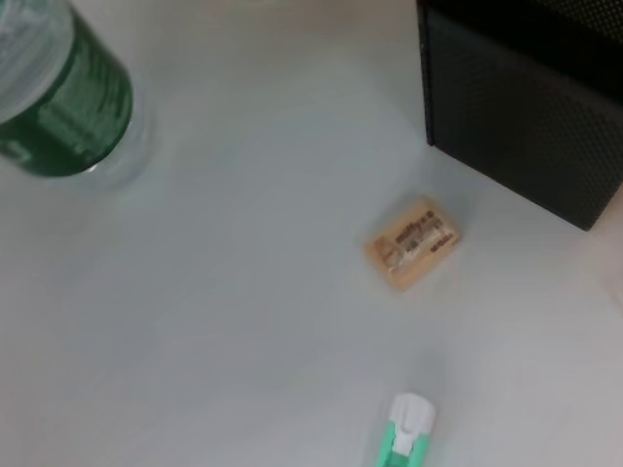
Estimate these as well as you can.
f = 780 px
the depth at the surface at (501, 373)? A rough figure will do. Tell me briefly. About 293 mm from the camera.
Can you tell how far the surface at (558, 256) is from the camera? A rough figure will do. Tell me briefly. The depth is 301 mm.
Camera distance of the surface at (496, 234)? A rough figure will do. Tell me briefly. That's 307 mm.
Range to the surface at (442, 96)? A rough figure will do. Tell me briefly. Somewhere near 265 mm.
Tell me the distance from the camera to the surface at (144, 396). A rough figure will do. Tell me briefly. Maybe 312 mm.
Determine whether the surface at (456, 335) is positioned at a distance of less than 100 mm from the camera. Return a boolean. false
